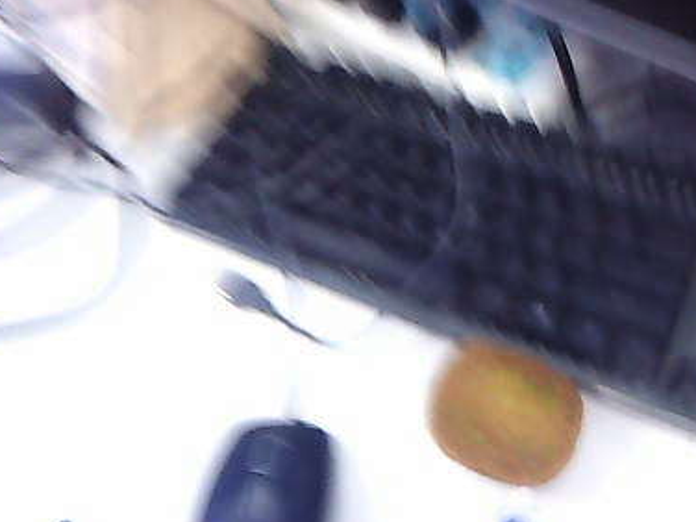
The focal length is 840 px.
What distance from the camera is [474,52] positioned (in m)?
0.496

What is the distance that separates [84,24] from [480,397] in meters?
0.304

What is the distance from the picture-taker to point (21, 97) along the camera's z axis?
20.87 inches

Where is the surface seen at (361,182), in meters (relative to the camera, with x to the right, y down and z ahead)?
(0.008, -0.043, 0.453)

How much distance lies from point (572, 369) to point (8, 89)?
15.15 inches

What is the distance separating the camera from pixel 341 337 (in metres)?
0.448

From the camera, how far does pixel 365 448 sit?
0.417 metres

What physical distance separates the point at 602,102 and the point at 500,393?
0.182 meters

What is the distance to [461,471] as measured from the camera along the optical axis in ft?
1.333

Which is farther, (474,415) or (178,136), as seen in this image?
(178,136)

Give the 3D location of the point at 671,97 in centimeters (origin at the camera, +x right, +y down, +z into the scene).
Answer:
(17.7, -9.0, 45.3)

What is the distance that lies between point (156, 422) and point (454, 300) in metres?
0.163

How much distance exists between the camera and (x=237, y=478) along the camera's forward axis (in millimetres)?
385

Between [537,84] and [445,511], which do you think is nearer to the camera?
[445,511]

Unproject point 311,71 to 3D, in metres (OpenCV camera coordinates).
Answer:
(-0.022, -0.114, 0.498)

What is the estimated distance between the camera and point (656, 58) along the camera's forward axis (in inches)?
13.54

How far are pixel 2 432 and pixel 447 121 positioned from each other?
284 millimetres

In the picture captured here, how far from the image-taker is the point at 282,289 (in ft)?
1.528

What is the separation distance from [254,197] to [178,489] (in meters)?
0.154

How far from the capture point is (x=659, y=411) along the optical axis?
386mm
